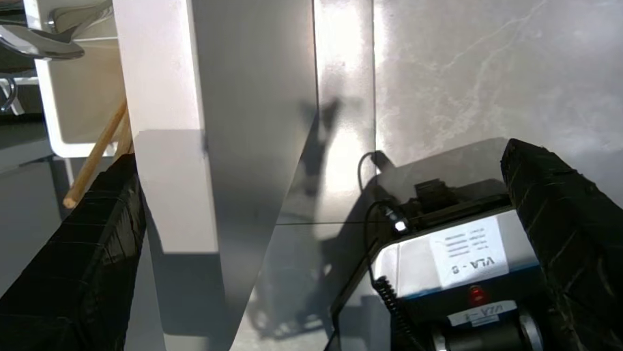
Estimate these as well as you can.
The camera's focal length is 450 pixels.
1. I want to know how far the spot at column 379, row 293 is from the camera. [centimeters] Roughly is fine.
approximately 68 cm
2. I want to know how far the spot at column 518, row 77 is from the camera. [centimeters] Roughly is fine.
approximately 81 cm
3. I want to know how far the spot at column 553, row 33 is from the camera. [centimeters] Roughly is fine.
approximately 79 cm
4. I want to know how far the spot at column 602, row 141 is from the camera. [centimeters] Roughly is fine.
approximately 86 cm
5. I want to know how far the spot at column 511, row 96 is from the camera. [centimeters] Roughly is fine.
approximately 82 cm
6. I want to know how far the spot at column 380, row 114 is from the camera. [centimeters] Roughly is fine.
approximately 84 cm
